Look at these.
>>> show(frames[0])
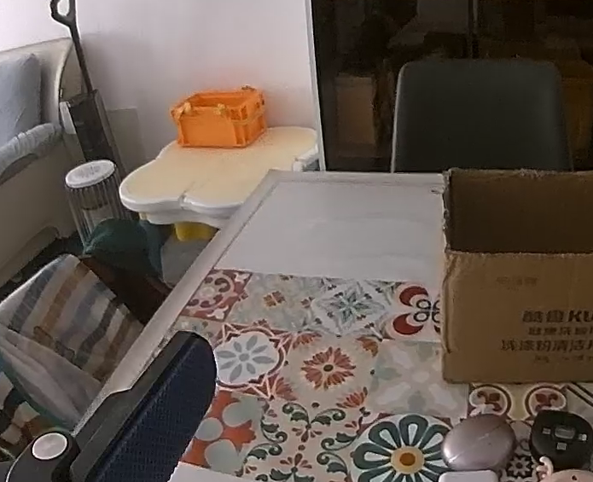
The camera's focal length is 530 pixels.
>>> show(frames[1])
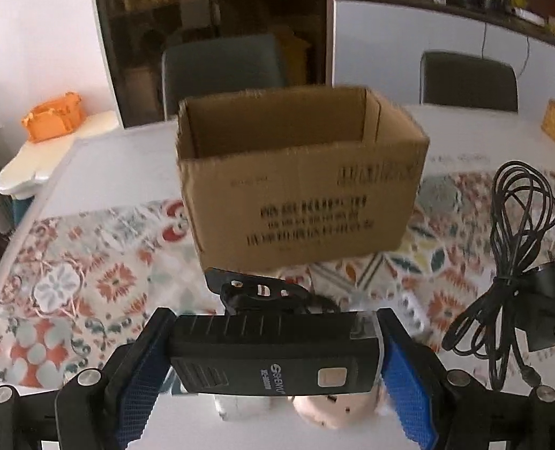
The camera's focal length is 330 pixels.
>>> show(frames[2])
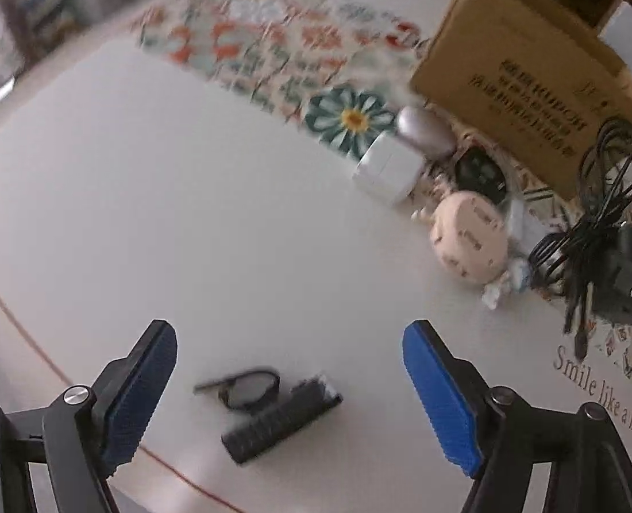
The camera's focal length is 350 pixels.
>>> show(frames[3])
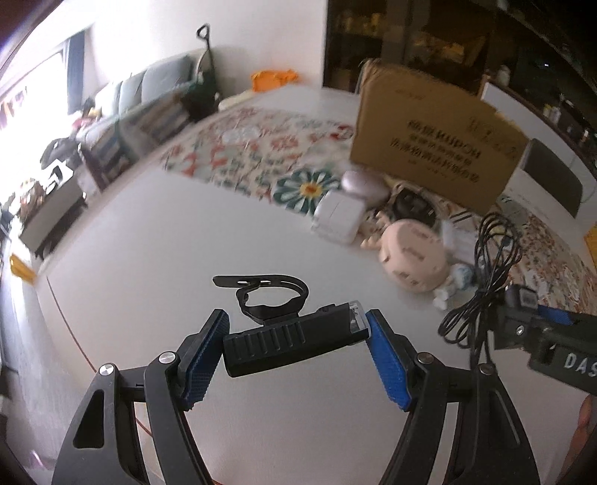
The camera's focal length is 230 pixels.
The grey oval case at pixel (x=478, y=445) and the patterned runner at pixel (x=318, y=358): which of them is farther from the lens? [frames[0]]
The farther one is the patterned runner.
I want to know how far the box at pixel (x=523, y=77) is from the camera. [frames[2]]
Maybe 24.7 centimetres.
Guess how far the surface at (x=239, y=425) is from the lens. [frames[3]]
Depth: 12.7 centimetres.
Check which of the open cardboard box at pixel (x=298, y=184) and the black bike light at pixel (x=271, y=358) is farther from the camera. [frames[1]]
The open cardboard box is further.
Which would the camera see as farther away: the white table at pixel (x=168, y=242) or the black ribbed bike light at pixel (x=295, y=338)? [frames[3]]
Probably the white table.
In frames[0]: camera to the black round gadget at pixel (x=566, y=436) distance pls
That's 35.2 centimetres.
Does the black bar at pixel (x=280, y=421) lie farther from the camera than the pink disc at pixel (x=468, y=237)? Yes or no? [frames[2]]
no
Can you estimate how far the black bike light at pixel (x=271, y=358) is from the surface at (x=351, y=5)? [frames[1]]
About 115.7 centimetres, straight-line.
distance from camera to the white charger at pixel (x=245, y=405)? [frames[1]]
I'd say 23.2 centimetres.
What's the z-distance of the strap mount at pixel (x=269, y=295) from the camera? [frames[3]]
Roughly 19.1 centimetres from the viewpoint.
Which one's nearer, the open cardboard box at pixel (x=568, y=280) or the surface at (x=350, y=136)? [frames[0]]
The open cardboard box at pixel (x=568, y=280) is closest.
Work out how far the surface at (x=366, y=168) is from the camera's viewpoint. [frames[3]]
30.4 centimetres, roughly.
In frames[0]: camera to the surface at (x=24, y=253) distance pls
Somewhere near 194.1 centimetres.
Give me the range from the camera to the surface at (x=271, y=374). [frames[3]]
15.3 centimetres or so.
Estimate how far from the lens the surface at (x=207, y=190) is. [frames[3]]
Looks like 27.1 centimetres.
